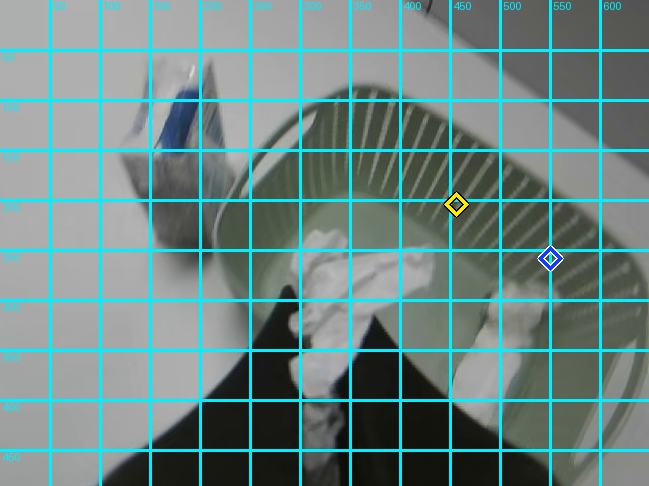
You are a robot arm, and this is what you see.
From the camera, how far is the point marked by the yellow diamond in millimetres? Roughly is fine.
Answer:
328 millimetres.
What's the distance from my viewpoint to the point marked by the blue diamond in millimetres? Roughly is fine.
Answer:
303 millimetres.
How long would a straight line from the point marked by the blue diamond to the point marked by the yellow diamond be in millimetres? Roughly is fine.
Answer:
65 millimetres.
